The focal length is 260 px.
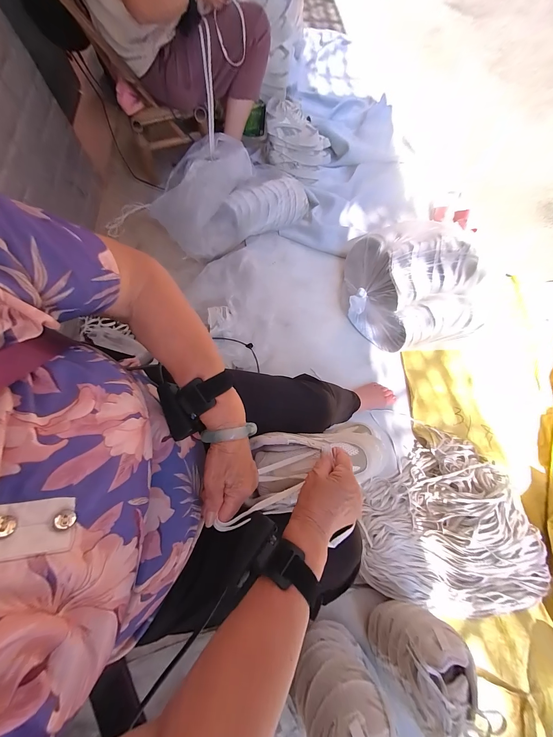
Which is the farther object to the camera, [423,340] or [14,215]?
[423,340]

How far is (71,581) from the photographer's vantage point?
16.5cm

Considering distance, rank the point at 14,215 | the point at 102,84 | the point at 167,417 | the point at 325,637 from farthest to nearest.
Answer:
the point at 102,84, the point at 325,637, the point at 167,417, the point at 14,215

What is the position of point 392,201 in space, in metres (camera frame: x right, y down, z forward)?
(0.505, -0.730, 1.143)

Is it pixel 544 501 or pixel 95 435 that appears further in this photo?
pixel 544 501

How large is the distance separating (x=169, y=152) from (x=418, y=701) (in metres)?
1.725

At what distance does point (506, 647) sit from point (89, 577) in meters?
1.045

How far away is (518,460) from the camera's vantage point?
86.2 cm

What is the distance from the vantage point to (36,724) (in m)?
0.134

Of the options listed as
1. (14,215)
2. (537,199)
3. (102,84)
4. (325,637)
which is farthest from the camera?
(537,199)

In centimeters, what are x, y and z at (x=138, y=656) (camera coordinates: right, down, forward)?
(-32.7, 68.3, 62.1)

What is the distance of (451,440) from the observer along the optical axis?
2.625 ft

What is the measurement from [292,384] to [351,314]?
55.9 centimetres

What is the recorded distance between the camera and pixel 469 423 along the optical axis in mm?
851

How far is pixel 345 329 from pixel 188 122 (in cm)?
96.2

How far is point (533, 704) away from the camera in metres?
0.644

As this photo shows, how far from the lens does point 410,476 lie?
2.540ft

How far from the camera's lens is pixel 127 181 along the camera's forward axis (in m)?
1.155

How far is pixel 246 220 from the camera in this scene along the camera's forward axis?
94.1cm

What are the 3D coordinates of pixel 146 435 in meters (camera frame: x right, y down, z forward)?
(-0.126, 0.065, 0.254)

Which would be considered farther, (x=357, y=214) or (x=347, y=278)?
(x=357, y=214)

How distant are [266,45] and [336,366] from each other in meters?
0.998

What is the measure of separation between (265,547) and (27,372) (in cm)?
26.9
